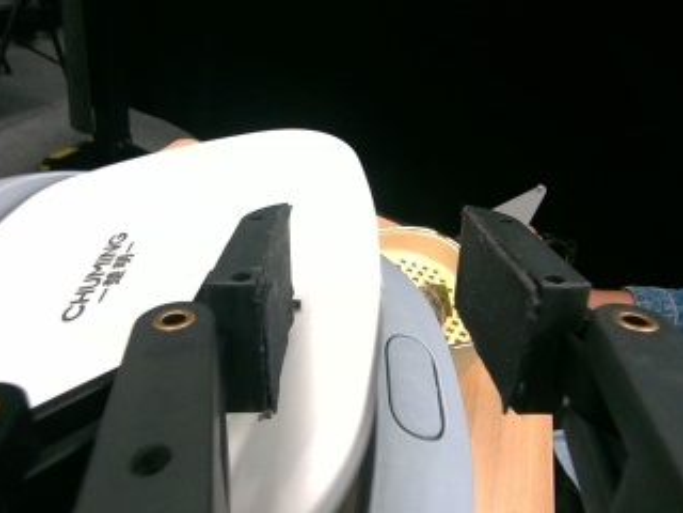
Is the point at (141, 368) farther from the camera than the point at (146, 133), or is it the other way around? Reply in plain English.
=> The point at (146, 133) sits farther back.
Find the depth of the point at (191, 58). I need it in inches. Reply in plain English.
=> The camera is 51.1 inches from the point at (191, 58).
Is the point at (447, 362) out past 4 inches from the camera?
=> Yes
Guess how far the point at (432, 456) is from the lens. I need it in inches. Reply in plain English.
=> About 5.6 inches from the camera.
depth of the point at (449, 462) relative to the point at (662, 420), how much more
I need it in inches. Reply in plain English.
=> That's about 3.6 inches.
